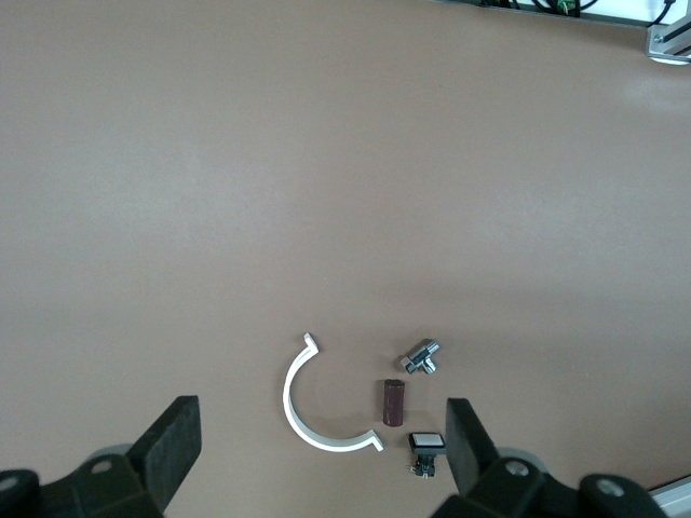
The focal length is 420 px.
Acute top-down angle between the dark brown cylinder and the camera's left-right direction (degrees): 86°
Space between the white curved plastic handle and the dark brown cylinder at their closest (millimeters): 20 mm
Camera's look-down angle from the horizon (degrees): 85°
